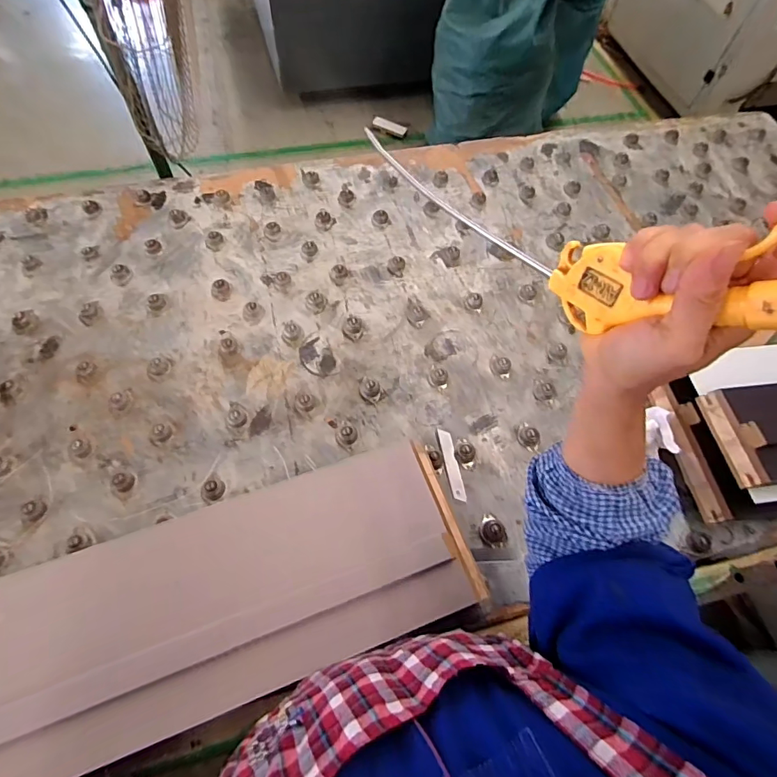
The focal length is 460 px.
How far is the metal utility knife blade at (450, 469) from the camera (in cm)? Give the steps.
Edge pixels: (442, 429), (461, 502)
Actual size ≈ 10.3 cm
Size in the image = √((461 − 442)² + (502 − 429)²) = 75 px
Distance from the camera = focal length × actual size / size in the image = 460 × 10.3 / 75 = 63.2 cm
